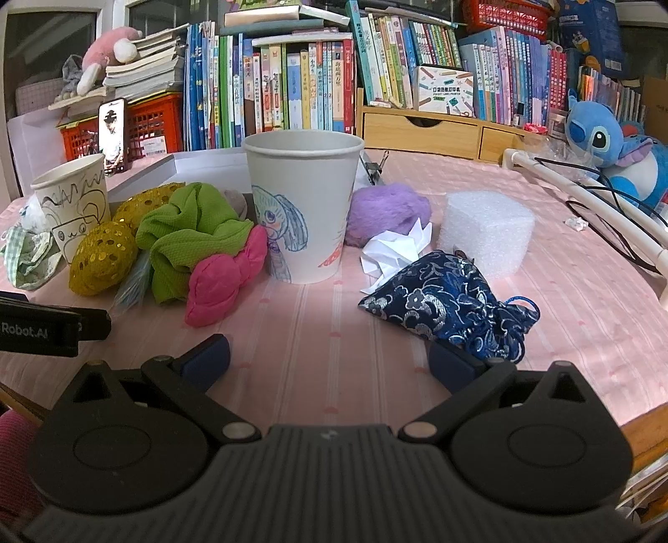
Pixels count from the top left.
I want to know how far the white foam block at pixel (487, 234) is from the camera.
Around 0.178 meters
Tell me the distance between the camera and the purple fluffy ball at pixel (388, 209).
Around 0.207 meters
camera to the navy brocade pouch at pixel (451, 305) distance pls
Around 0.145 meters
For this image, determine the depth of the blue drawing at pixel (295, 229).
Around 0.179 meters
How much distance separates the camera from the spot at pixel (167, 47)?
Around 0.457 meters
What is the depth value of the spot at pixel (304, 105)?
Around 0.586 meters
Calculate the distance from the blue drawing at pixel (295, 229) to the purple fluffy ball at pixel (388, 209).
Around 0.068 meters
